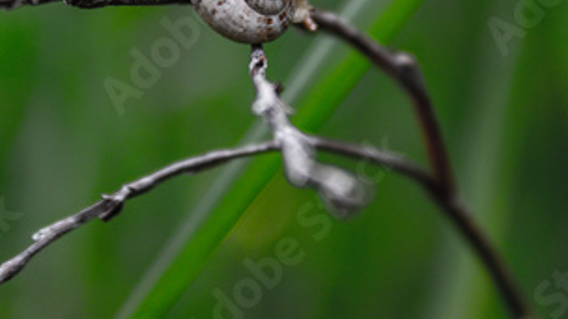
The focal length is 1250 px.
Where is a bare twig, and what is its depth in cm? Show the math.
Pixel: (406, 81)
Edge pixels: (324, 10), (454, 191)
Apparent size = √((454 - 324)² + (191 - 10)²) = 223 px
True size ≈ 2.5 cm
Depth = focal length × true size / apparent size = 1250 × 2.5 / 223 = 14.0 cm
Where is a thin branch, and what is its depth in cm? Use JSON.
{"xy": [101, 215], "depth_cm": 12.2}
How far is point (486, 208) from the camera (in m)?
0.20
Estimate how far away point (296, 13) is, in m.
0.15
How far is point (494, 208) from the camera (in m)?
0.20
